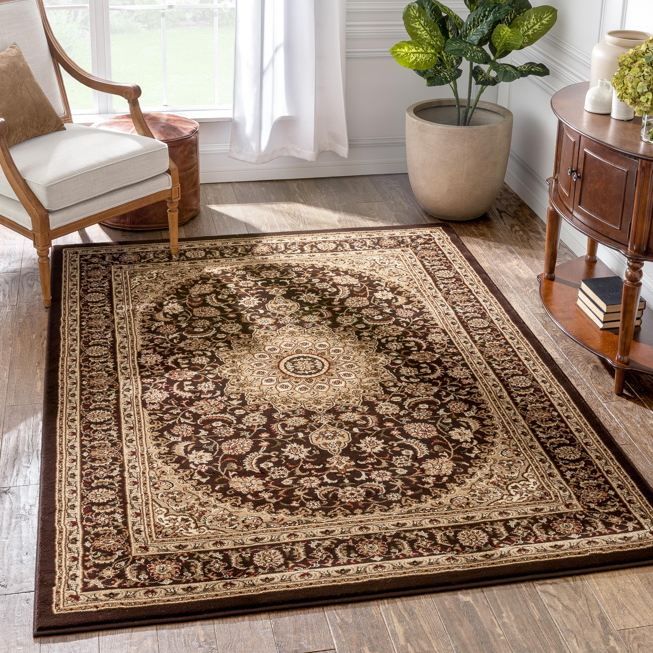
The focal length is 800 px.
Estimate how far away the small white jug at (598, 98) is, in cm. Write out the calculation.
Opposite edges: (600, 79), (600, 113)
Actual span ≈ 12.7 cm
Span in the image = 113 - 79 = 34 px
Distance from the camera = focal length × actual span / span in the image = 800 × 12.7 / 34 = 298.8 cm
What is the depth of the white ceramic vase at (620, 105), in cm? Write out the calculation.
Opposite edges: (613, 87), (613, 118)
Actual span ≈ 11.2 cm
Span in the image = 118 - 87 = 31 px
Distance from the camera = focal length × actual span / span in the image = 800 × 11.2 / 31 = 289.0 cm
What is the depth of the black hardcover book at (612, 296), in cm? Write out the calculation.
Opposite edges: (582, 279), (644, 307)
Actual span ≈ 27.5 cm
Span in the image = √((644 - 582)² + (307 - 279)²) = 68 px
Distance from the camera = focal length × actual span / span in the image = 800 × 27.5 / 68 = 323.5 cm
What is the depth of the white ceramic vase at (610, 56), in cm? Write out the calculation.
Opposite edges: (642, 31), (590, 87)
Actual span ≈ 29.2 cm
Span in the image = √((642 - 590)² + (87 - 31)²) = 76 px
Distance from the camera = focal length × actual span / span in the image = 800 × 29.2 / 76 = 307.4 cm
